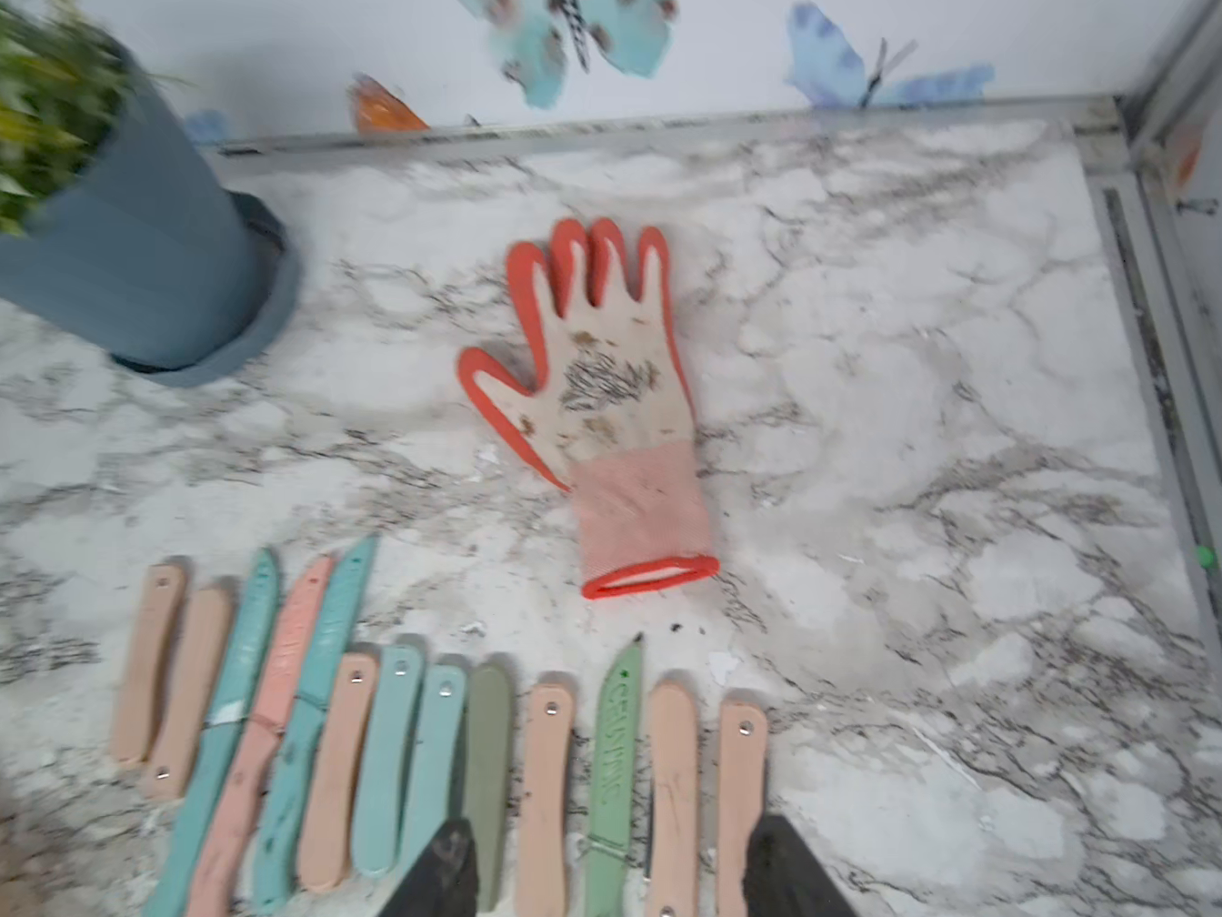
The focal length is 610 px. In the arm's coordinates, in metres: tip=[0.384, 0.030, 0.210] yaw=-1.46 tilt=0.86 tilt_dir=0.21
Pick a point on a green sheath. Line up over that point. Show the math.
Green sheath: pixel (619, 701)
Spot straight below the gripper: (644, 807)
Offset right in the image ≈ -0.011 m
Offset up in the image ≈ 0.043 m
Image right, in the arm's axes = (cos(yaw), sin(yaw)) = (cos(-1.46), sin(-1.46)) = (0.111, -0.994)
Image up, in the arm's axes = (-sin(yaw), cos(yaw)) = (0.994, 0.111)
Move = offset right × image right + offset up × image up = -0.011 × (0.111, -0.994) + 0.043 × (0.994, 0.111) = (0.042, 0.016) m
Goal = tip + move = (0.384, 0.030) + (0.042, 0.016) = (0.426, 0.046) m
Length of the move = √(0.042² + 0.016²) = 0.045 m
Lined up before the move (within 0.02 m)? 0.045 ≥ 0.02, so no
